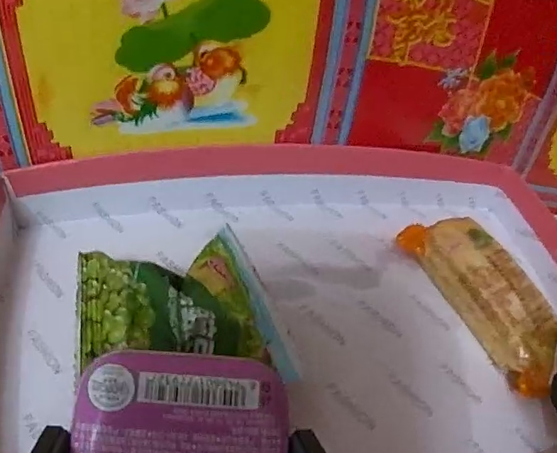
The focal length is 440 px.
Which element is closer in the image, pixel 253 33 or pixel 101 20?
pixel 101 20

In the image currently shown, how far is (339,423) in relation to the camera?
13.8 centimetres

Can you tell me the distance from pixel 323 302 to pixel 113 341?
8.9 centimetres

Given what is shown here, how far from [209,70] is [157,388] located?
12.6 centimetres

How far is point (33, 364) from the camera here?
0.130 metres

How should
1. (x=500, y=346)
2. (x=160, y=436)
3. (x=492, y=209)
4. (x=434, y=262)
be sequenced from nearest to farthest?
(x=160, y=436) < (x=500, y=346) < (x=434, y=262) < (x=492, y=209)

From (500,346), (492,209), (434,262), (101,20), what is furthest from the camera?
(492,209)

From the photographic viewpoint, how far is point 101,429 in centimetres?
9.3

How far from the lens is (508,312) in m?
0.166

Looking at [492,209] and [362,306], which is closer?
[362,306]

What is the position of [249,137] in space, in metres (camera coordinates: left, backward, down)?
(0.012, -0.197, -0.041)

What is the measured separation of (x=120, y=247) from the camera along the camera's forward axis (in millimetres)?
179

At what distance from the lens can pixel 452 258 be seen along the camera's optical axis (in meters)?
0.183

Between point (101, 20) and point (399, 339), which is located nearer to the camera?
point (101, 20)

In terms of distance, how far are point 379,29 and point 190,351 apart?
0.510ft

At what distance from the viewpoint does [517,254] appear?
0.767 feet

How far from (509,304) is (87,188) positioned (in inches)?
7.58

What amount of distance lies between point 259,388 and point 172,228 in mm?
102

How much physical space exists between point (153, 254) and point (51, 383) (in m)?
0.071

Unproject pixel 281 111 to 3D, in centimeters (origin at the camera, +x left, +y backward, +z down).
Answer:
(-0.3, -19.3, -5.2)

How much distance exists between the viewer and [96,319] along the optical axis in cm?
12.5

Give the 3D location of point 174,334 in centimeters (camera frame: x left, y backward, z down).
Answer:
(3.1, -12.5, 3.2)

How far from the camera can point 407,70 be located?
0.640 feet
